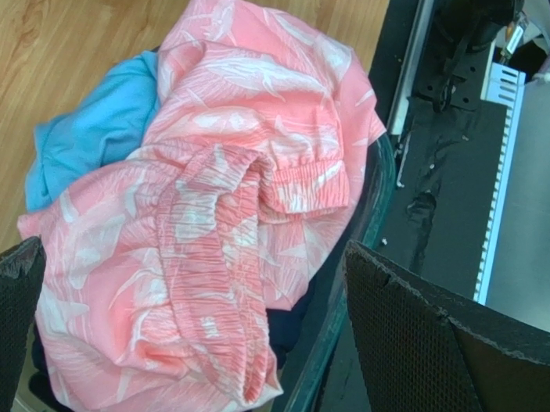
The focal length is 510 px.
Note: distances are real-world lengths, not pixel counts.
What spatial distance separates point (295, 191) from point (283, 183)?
0.48 inches

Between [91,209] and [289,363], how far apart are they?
0.22m

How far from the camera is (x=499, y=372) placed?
79mm

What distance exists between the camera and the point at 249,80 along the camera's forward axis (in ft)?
1.28

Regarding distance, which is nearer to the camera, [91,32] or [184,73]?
[184,73]

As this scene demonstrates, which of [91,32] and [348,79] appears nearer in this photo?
[348,79]

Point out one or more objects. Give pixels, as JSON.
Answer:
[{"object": "shorts", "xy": [216, 197]}]

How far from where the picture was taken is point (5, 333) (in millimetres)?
110

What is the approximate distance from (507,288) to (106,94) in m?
0.42

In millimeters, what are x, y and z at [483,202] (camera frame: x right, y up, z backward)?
(209, 4, -557)

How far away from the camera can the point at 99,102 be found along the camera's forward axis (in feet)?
1.31

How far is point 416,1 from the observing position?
2.017ft

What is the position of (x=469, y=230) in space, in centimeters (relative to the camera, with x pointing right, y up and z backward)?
(19.1, -2.4, -54.6)

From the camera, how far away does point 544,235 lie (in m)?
0.56

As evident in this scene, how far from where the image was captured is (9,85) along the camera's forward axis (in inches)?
19.26

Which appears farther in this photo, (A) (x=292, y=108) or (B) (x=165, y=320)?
(A) (x=292, y=108)

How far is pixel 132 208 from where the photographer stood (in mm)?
326

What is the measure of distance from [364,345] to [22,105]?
473mm
